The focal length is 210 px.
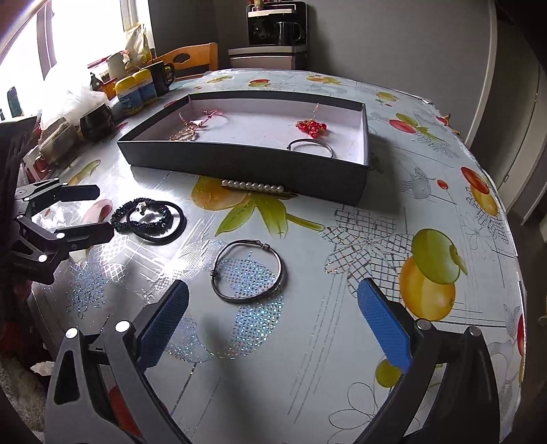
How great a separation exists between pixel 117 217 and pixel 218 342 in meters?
0.158

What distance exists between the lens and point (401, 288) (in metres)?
0.119

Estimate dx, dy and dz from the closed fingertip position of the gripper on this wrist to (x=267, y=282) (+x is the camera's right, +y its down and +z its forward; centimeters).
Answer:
(-0.3, 0.1, 0.1)

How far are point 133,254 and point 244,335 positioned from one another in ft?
0.368

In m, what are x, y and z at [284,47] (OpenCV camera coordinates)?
(0.074, -0.932, 0.821)

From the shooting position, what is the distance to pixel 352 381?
86 millimetres

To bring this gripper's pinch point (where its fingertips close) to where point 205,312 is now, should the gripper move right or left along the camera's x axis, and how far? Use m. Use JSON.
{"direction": "left", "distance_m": 0.042}

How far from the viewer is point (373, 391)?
8.0 centimetres

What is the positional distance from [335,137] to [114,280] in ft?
0.920

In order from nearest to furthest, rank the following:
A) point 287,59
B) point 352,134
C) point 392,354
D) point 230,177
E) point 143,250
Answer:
point 392,354
point 143,250
point 230,177
point 352,134
point 287,59

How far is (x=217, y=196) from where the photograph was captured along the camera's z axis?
0.183 meters

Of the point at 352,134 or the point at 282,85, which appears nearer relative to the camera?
the point at 352,134

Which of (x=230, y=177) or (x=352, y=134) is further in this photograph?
(x=352, y=134)

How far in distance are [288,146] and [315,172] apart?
0.253ft

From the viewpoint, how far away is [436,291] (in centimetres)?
11.2

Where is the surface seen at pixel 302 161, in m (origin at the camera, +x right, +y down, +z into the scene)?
(0.024, -0.047, 0.152)

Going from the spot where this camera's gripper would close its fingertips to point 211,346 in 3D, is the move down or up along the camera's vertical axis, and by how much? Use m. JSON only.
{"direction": "down", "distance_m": 0.035}

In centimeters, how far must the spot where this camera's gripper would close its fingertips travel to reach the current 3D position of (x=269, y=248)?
2.5

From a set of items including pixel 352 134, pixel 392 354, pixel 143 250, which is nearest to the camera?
pixel 392 354

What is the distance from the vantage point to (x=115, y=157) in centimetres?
26.5

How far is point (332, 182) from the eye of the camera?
15.6cm

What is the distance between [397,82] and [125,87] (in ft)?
4.744

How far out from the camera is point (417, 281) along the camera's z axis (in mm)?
120

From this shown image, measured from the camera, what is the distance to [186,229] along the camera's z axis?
0.528 feet

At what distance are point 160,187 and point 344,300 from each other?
0.201m

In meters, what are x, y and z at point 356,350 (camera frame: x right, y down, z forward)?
(0.049, 0.073, 0.098)

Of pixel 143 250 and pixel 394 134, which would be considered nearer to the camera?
pixel 143 250
